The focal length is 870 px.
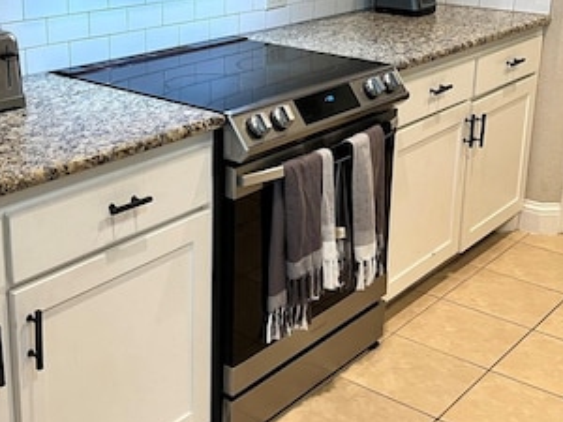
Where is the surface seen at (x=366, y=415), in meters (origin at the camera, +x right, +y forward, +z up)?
(0.24, 2.58, -0.58)

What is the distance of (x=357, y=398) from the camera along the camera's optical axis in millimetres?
2650

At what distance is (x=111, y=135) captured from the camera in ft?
6.04

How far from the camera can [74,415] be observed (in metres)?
1.92

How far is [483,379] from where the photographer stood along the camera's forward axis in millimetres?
2770

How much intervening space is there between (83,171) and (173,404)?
2.38 ft

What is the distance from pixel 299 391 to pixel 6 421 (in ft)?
3.30

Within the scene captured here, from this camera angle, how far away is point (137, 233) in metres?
1.93

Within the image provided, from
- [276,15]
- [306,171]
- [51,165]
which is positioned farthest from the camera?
[276,15]

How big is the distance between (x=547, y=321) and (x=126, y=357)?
67.0 inches

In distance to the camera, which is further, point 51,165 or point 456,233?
point 456,233

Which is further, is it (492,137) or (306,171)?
(492,137)

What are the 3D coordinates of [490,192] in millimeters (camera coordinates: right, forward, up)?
(822, 3483, 78)

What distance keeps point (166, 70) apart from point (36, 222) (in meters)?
0.86

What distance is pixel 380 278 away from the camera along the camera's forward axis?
2795mm

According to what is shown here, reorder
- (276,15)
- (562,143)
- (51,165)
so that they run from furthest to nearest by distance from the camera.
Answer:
(562,143) > (276,15) > (51,165)

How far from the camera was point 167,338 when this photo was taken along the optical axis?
82.9 inches

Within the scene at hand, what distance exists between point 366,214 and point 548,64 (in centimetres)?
157

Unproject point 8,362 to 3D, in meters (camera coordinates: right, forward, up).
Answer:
(-0.53, 1.72, -0.30)

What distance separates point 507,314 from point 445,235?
1.13 ft

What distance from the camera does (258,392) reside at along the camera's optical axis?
7.87 ft

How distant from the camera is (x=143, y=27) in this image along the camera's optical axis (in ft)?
8.46

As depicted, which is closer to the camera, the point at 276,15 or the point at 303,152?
the point at 303,152
